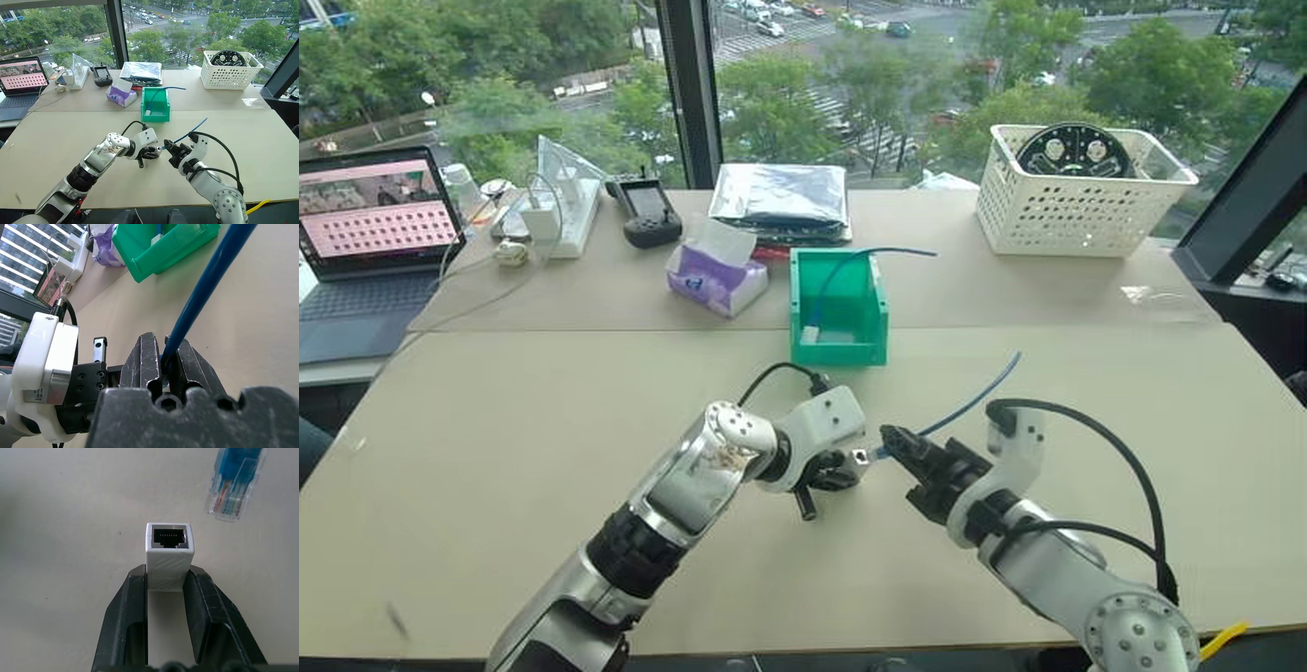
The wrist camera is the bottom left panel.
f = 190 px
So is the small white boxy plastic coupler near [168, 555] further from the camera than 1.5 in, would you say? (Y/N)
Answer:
Y
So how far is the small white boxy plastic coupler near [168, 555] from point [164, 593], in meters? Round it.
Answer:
0.03 m
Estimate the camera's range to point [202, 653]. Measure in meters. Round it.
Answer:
0.07 m
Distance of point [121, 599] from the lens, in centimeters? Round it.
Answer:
7 cm
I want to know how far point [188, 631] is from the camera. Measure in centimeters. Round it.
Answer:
9 cm
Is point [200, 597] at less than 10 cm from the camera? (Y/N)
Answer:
Y
